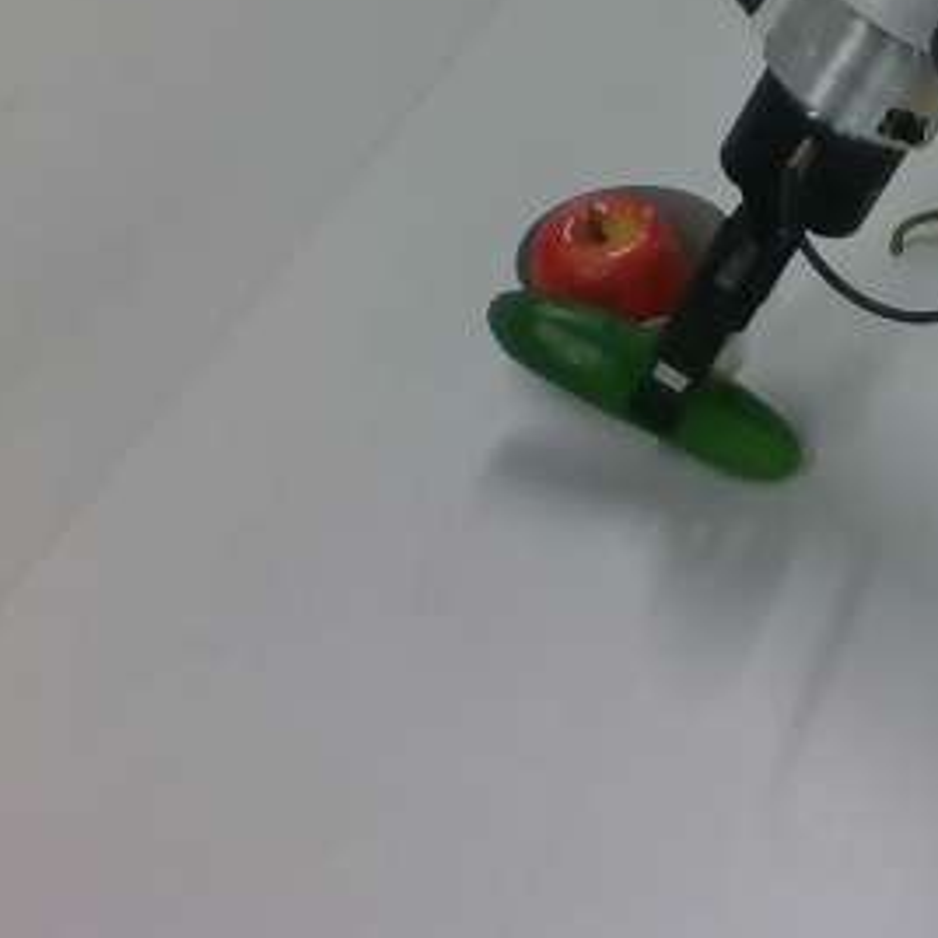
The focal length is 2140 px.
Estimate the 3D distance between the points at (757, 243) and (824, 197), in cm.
3.6
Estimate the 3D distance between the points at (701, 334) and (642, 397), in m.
0.062
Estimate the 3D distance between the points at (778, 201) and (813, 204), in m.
0.015
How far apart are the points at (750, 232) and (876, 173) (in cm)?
6.1
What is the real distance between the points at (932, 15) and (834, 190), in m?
0.092
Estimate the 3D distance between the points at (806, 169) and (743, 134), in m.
0.036
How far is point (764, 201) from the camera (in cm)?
93.5
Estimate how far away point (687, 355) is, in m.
0.953
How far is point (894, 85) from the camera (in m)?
0.902
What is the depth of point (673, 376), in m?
0.972
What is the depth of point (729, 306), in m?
0.921
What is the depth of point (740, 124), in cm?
94.8
